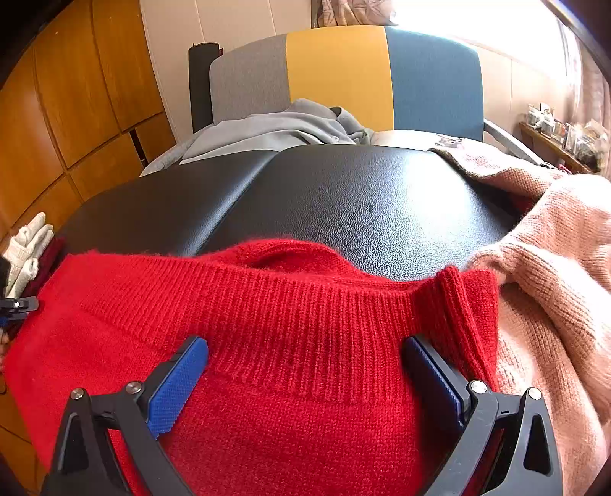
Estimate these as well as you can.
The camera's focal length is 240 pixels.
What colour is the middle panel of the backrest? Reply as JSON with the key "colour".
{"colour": "yellow"}
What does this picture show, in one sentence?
It shows a pair of grippers at a knitted garment in front of a black padded surface, with other clothes or fabrics lying around it.
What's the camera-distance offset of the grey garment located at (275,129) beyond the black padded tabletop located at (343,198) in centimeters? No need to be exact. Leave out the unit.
37
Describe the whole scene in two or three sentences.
Two dark grippers with blue pads reach in at the bottom of the view, over a bright knitted garment. Behind it is a black padded surface with more fabric draped over it, and a backrest with coloured panels. Wood panelling is on the left, and a small shelf of items sits by a bright window on the right.
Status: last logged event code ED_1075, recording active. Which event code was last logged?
ED_1075
